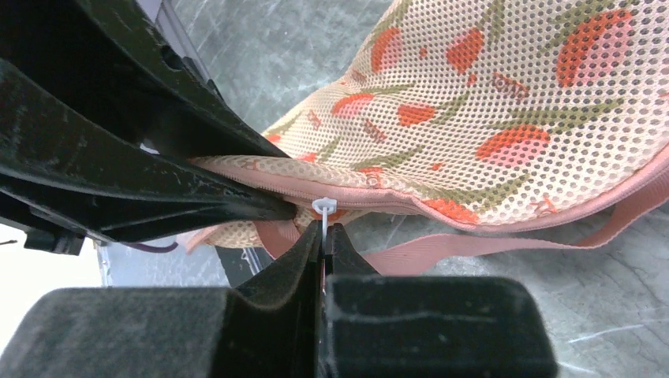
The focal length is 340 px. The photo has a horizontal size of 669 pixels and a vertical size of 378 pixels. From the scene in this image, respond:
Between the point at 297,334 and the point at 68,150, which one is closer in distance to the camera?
the point at 297,334

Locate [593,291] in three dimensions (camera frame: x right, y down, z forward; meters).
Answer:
(0.120, 0.049, 0.160)

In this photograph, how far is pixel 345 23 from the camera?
288 mm

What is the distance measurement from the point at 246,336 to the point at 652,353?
0.187 metres

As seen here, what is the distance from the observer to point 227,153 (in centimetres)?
15.4

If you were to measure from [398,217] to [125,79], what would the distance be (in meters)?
0.176

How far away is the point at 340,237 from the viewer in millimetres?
117

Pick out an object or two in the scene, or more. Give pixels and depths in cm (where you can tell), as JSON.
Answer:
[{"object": "white tie", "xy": [323, 209]}, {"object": "pink strap", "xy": [489, 244], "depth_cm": 19.1}]

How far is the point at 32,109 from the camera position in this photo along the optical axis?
78mm

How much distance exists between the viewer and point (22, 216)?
115 mm

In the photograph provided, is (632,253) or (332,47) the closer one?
(632,253)

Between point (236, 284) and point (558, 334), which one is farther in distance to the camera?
point (236, 284)

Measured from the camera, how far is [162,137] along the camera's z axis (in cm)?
14.7

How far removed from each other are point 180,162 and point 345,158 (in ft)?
0.342

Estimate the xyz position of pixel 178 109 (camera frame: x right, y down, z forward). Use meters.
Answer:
(-0.061, -0.029, 0.127)

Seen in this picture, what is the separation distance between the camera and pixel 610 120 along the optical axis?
12.5cm

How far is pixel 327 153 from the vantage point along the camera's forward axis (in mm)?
216

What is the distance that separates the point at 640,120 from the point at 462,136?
0.216 feet
